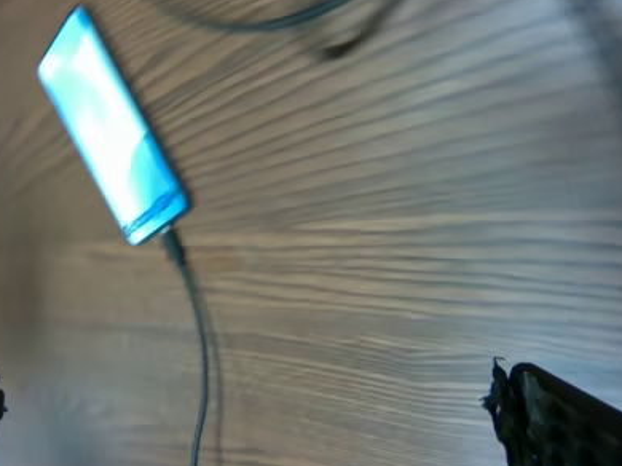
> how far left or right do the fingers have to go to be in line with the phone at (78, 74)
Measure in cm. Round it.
Approximately 12 centimeters to the left.
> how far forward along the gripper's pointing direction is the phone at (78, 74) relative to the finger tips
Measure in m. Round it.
0.29 meters.
